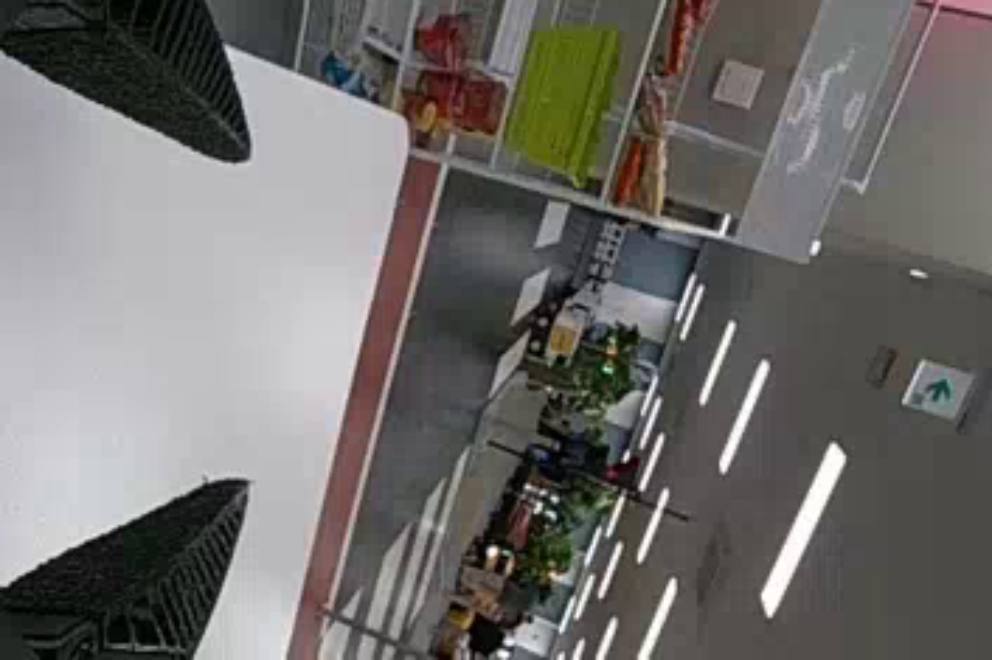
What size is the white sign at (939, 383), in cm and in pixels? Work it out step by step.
True size ≈ 21.9 cm
Edges: (930, 412), (946, 366)
Apparent size = sqrt((946 - 930)^2 + (412 - 366)^2) = 49 px
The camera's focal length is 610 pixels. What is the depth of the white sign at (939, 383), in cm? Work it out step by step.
Depth = focal length * true size / apparent size = 610 * 21.9 / 49 = 272.6 cm
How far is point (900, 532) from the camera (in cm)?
302.2
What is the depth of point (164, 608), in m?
0.145
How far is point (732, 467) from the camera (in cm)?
622.8
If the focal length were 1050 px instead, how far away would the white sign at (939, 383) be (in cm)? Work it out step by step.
Depth = focal length * true size / apparent size = 1050 * 21.9 / 49 = 469.3 cm
